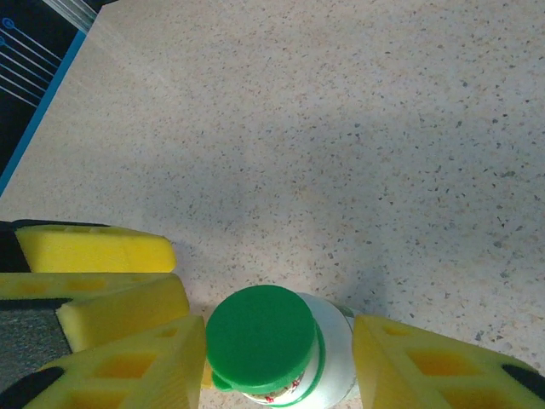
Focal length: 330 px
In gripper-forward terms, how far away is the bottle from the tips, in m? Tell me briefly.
I'd say 0.013 m.
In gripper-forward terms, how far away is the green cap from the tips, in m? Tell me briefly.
I'd say 0.015 m.
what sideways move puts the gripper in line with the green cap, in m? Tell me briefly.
Estimate: 0.006 m left.
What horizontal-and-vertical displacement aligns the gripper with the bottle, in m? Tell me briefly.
Shift 0.000 m right and 0.019 m down.
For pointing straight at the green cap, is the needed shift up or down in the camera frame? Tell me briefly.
It has to go down to point at the green cap.
